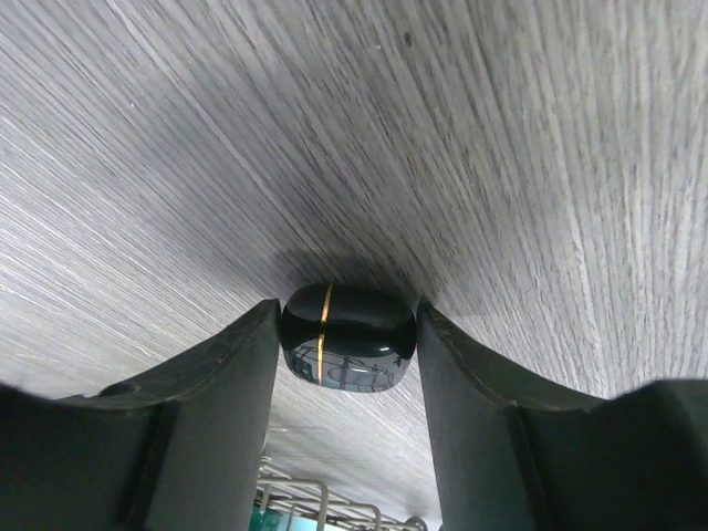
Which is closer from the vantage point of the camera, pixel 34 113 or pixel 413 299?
pixel 34 113

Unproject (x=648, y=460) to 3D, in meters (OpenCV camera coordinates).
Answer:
(0.026, 0.018, 0.039)

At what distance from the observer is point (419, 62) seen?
8.0cm

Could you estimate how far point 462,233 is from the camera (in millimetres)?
115

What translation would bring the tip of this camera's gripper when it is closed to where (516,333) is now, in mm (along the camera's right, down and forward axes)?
(60, 6, 4)

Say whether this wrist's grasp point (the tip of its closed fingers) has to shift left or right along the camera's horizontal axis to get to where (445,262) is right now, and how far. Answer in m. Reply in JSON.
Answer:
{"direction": "right", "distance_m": 0.029}

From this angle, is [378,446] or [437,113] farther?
[378,446]

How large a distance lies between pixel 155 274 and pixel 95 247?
22mm

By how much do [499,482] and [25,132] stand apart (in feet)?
0.45

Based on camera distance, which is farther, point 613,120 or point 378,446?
point 378,446

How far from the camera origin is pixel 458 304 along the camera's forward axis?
0.14 meters

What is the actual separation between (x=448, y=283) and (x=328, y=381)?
0.05 m

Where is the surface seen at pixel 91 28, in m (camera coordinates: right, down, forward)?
(-0.052, -0.047, 0.085)

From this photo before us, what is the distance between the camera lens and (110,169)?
0.12m

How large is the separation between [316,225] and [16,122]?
81 mm

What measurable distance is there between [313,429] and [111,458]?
26.6 centimetres

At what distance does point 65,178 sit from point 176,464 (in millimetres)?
98

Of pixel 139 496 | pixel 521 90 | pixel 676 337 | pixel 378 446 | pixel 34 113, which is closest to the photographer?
pixel 139 496

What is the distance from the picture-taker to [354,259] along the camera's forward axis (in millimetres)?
132

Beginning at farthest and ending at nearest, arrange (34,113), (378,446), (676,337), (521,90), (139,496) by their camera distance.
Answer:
(378,446) → (676,337) → (34,113) → (521,90) → (139,496)

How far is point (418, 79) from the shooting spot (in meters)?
0.08

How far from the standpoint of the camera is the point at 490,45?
75mm

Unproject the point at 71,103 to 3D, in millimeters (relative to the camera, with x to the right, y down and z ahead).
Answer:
(-67, -38, 101)

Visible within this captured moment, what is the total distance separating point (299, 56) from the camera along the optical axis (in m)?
0.08

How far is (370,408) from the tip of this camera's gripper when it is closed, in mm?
117

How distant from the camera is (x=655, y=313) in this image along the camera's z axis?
5.13 inches

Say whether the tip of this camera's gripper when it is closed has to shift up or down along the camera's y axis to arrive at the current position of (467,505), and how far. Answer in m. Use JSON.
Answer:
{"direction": "down", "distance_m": 0.031}
